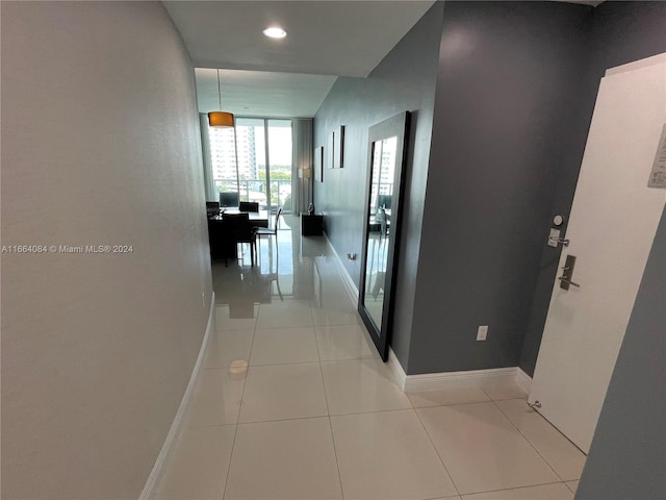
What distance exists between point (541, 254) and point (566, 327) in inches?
19.1

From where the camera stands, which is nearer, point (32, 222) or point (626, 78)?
point (32, 222)

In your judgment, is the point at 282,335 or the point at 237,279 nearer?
the point at 282,335

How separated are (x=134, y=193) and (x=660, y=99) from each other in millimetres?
2363

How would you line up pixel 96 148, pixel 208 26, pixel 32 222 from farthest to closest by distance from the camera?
pixel 208 26
pixel 96 148
pixel 32 222

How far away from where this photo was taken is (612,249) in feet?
5.12

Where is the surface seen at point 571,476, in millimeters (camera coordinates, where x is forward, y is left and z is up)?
(1609, -1272, -1206)

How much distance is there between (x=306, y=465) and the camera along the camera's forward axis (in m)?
1.63

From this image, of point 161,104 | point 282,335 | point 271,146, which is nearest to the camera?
point 161,104

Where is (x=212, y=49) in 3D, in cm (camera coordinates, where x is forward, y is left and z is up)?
(243, 97, 161)

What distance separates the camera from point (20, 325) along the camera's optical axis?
2.46 feet

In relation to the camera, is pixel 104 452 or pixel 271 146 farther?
pixel 271 146

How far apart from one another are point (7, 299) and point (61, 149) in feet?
1.44

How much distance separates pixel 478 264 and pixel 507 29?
1.35 metres

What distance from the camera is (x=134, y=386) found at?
1301 millimetres

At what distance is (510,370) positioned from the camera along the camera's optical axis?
2277mm

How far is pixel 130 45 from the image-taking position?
1.30 metres

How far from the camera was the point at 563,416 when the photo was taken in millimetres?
1870

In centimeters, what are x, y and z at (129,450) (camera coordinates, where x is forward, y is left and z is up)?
(125, 84, -83)

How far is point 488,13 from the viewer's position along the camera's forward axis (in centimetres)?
163

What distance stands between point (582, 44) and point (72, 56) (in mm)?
2444

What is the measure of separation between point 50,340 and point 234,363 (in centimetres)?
177

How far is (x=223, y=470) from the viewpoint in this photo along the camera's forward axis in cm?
159
